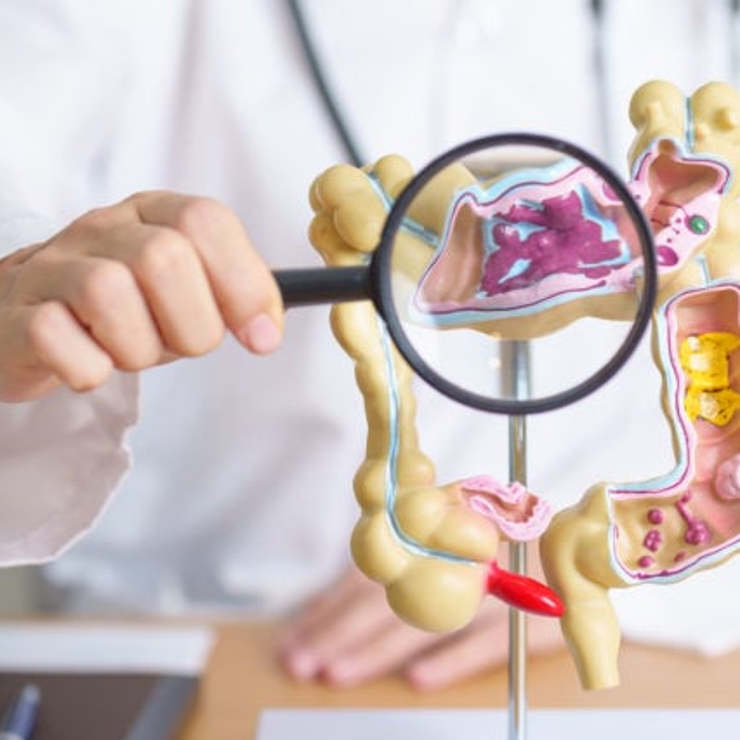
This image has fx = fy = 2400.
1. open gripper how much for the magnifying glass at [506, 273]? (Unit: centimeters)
Somewhere near 8.9 centimeters.
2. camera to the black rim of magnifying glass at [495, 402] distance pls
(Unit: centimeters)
Roughly 76.4 centimeters from the viewpoint.
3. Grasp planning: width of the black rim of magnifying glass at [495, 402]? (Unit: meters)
About 0.090 meters.
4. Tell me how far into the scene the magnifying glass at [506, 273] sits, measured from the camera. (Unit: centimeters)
That's 78.2 centimeters.
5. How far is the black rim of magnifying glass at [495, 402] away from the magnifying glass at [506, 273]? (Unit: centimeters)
Looks like 4.6 centimeters.
